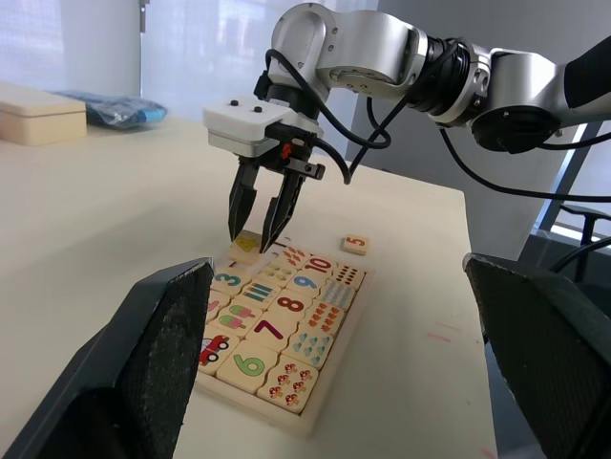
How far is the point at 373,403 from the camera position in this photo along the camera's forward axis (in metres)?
0.229

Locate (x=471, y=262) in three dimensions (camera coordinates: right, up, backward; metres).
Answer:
(0.045, -0.009, -0.100)

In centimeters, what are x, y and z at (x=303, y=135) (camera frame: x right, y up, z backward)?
(0.0, 6.9, -28.0)

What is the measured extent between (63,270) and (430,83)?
1.090 feet

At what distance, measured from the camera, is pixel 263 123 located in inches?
10.15

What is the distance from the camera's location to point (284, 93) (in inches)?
12.37

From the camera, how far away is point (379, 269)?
0.385 m

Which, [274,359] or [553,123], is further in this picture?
[553,123]

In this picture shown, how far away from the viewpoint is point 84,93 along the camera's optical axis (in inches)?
28.41

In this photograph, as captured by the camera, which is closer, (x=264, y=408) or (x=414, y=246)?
(x=264, y=408)

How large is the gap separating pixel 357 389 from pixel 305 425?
44 millimetres

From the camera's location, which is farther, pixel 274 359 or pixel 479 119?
pixel 479 119

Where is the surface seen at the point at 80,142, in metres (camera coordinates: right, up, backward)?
(-0.353, 0.136, -0.594)

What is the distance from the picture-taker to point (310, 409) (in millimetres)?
215

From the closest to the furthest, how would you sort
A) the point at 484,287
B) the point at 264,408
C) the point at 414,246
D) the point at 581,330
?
the point at 581,330 → the point at 484,287 → the point at 264,408 → the point at 414,246

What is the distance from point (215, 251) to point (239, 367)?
14.5 centimetres

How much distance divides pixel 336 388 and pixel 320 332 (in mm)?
48

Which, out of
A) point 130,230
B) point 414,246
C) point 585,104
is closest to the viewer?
point 585,104

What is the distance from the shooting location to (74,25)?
32.94 inches

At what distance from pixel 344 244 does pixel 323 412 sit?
0.220m

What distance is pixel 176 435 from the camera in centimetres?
7.3

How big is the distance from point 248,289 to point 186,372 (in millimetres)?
229

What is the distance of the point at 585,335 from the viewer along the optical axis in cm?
6.2
